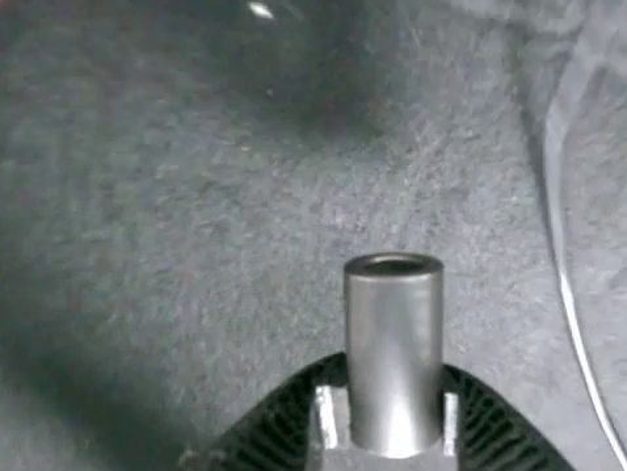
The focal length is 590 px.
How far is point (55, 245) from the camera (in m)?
0.180
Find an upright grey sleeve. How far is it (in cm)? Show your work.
Pixel: (395, 345)
Edges: (393, 253), (393, 457)
Apparent size = 457 - 253 = 204 px
Real size ≈ 3.9 cm
Depth = focal length × real size / apparent size = 590 × 3.9 / 204 = 11.3 cm
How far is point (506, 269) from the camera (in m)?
0.180
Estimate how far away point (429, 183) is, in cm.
16.8
